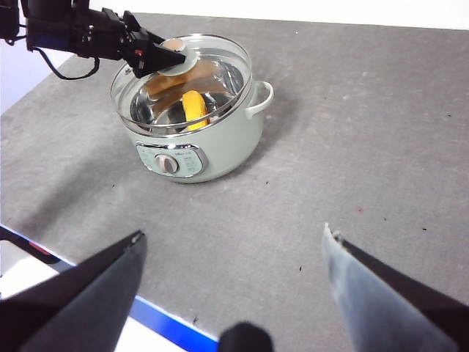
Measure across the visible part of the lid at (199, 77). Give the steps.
Physical size ≈ 23.3 cm
Opposite edges: (121, 117), (247, 54)
Size in pixels = √((247 − 121)² + (117 − 54)²) = 141 px
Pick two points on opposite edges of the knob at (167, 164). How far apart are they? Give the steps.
Physical size ≈ 3.8 cm
Opposite edges: (158, 155), (175, 172)
Size in pixels = √((175 − 158)² + (172 − 155)²) = 24 px
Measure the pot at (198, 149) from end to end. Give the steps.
Physical size ≈ 21.7 cm
Opposite edges: (132, 141), (252, 80)
Size in pixels = √((252 − 132)² + (141 − 80)²) = 135 px
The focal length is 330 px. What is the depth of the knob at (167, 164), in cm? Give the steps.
Distance = focal length × physical size / size in pixels = 330 × 3.8 / 24 = 52.2 cm
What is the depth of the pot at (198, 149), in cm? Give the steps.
Distance = focal length × physical size / size in pixels = 330 × 21.7 / 135 = 53.0 cm
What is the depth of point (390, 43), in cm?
73.3
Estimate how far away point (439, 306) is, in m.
0.079
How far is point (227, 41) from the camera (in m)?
0.578
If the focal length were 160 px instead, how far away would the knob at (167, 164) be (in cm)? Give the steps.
Distance = focal length × physical size / size in pixels = 160 × 3.8 / 24 = 25.3 cm
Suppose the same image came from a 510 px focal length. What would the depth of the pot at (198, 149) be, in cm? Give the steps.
Distance = focal length × physical size / size in pixels = 510 × 21.7 / 135 = 82.0 cm
